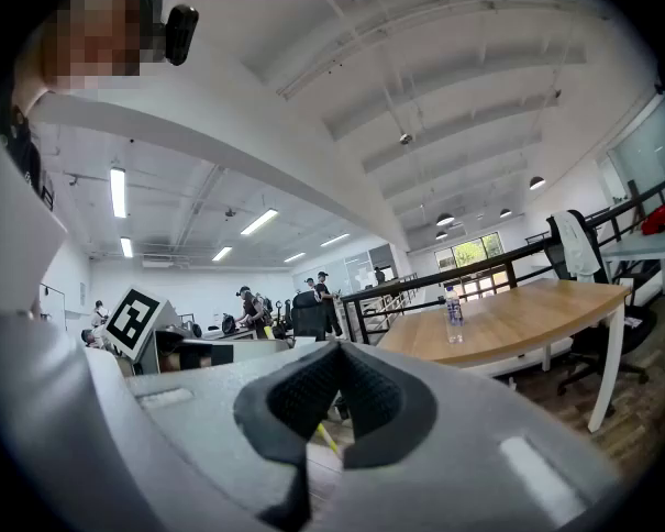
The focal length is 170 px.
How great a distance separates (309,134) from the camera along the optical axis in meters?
1.90

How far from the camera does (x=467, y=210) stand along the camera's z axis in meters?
5.70

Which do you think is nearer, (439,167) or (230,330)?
(230,330)

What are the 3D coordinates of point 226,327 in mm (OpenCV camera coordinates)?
(-1936, 1128, 2685)

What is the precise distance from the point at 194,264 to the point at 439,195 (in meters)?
9.07

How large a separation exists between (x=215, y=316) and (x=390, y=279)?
6455 millimetres

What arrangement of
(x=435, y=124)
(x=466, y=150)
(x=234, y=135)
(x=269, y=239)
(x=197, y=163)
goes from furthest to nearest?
(x=269, y=239) → (x=466, y=150) → (x=435, y=124) → (x=197, y=163) → (x=234, y=135)

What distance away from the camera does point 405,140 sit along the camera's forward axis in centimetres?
195.7

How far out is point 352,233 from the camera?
20.793 feet

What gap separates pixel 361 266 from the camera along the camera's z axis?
6181mm

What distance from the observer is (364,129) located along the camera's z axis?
102.68 inches

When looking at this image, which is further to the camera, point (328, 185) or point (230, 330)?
point (230, 330)

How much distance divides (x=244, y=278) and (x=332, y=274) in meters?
3.62

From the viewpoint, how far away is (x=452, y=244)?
600.9cm

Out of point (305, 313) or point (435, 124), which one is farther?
point (435, 124)

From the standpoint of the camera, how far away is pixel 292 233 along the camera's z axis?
19.463ft

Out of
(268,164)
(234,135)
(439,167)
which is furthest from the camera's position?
(439,167)

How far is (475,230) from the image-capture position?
5523 mm

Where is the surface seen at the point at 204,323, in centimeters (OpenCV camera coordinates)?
(-441.1, 202.0, 482.3)

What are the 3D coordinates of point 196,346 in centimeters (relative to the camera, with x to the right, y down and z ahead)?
(-12.6, 7.5, 12.1)

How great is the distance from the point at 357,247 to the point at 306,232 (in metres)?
2.07

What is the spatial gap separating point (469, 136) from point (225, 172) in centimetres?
546.8

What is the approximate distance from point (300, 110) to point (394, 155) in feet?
8.03
